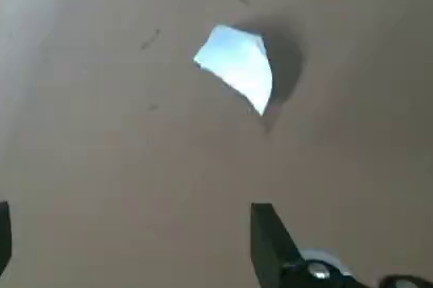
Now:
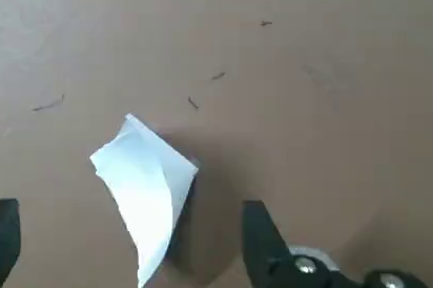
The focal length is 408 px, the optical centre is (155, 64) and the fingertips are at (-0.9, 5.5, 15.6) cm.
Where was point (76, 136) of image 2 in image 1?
[178, 51]
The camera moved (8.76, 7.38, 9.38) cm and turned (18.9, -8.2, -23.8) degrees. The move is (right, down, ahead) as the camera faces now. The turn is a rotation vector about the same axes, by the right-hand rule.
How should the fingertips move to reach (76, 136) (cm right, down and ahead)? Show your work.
In image 1: (178, 51)
Lens distortion: small
Without the rotation = (178, 51) rotated by (-18.9, 8.2, 23.8) degrees = (213, 211)
Shift in x = 213 - 76 = 137 px
Pixels from centre = 213 - 155 = 58 px
Depth = (focal length × move right - pixels from centre × move ahead) / shift = (408 × 8.76 - 58 × 9.38) / 137 = (3574.08 - 544.04) / 137 = 3030.04 / 137 = 22.1 cm
Right of the camera = (x - centre x) × depth / focal length = (76 - 155) × 22.1 / 408 = -4.3 cm
Down from the camera = (y - centre y) × depth / focal length = (136 - 64) × 22.1 / 408 = 3.9 cm
From the fingertips = (right, down, depth) - fingertips = (-4.3, 3.9, 22.1) - (-0.9, 5.5, 15.6) = (-3.4, -1.6, 6.5) cm
Is that point where the fingertips would close? no
